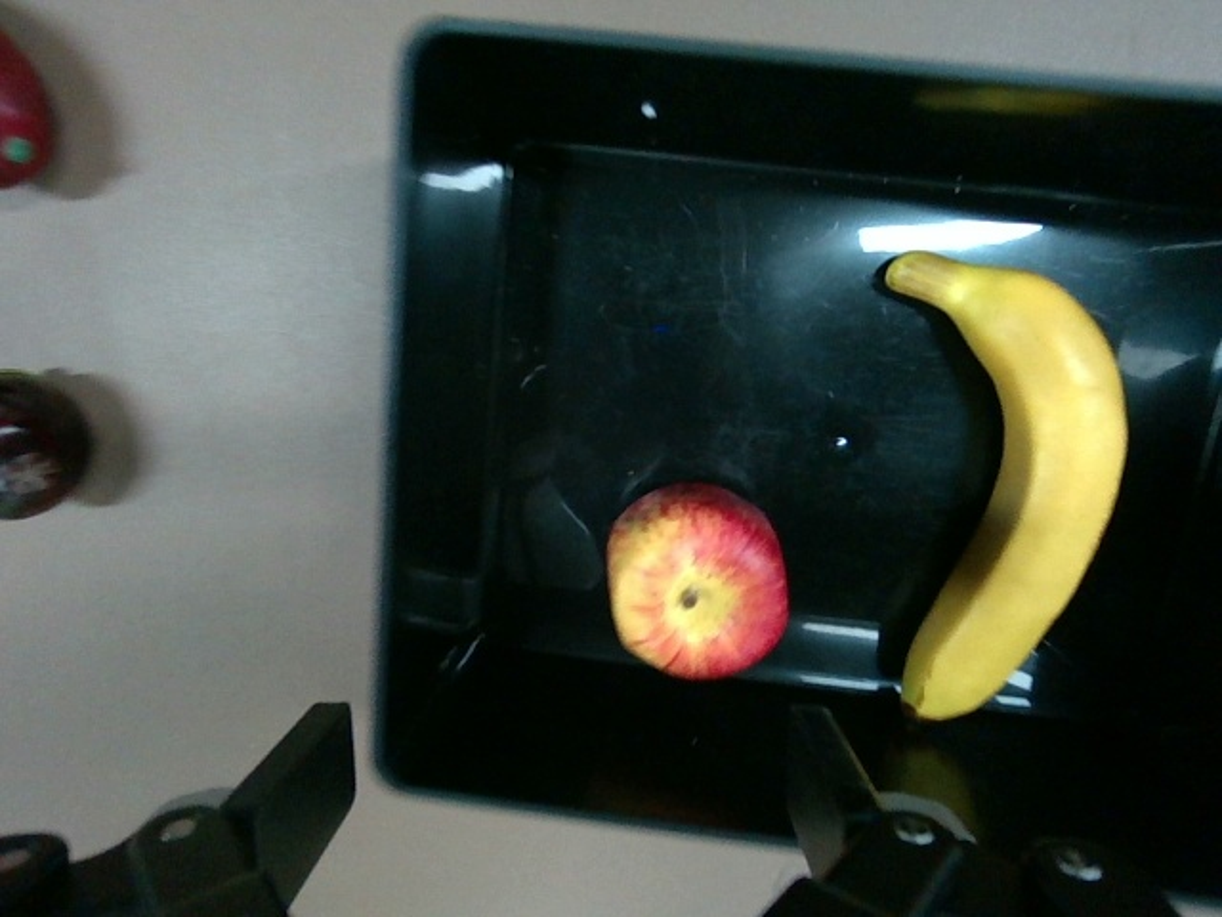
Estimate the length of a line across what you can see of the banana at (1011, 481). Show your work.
Real span ≈ 15.4 cm
Endpoints: (1002, 268), (1019, 667)
Apparent span = √((1019 - 1002)² + (667 - 268)²) = 399 px
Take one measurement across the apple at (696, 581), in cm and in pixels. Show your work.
Real span ≈ 6.5 cm
Endpoints: (608, 581), (787, 581)
Apparent span = 787 - 608 = 179 px
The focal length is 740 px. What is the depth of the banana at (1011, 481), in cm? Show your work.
Depth = focal length · real span / apparent span = 740 · 15.4 / 399 = 28.6 cm
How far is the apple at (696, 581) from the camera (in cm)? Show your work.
Depth = focal length · real span / apparent span = 740 · 6.5 / 179 = 26.9 cm
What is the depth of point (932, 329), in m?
0.300
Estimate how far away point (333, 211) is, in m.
0.310
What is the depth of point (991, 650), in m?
0.286
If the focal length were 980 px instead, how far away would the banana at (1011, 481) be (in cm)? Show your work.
Depth = focal length · real span / apparent span = 980 · 15.4 / 399 = 37.8 cm
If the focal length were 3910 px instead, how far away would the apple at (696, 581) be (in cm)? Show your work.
Depth = focal length · real span / apparent span = 3910 · 6.5 / 179 = 142.0 cm
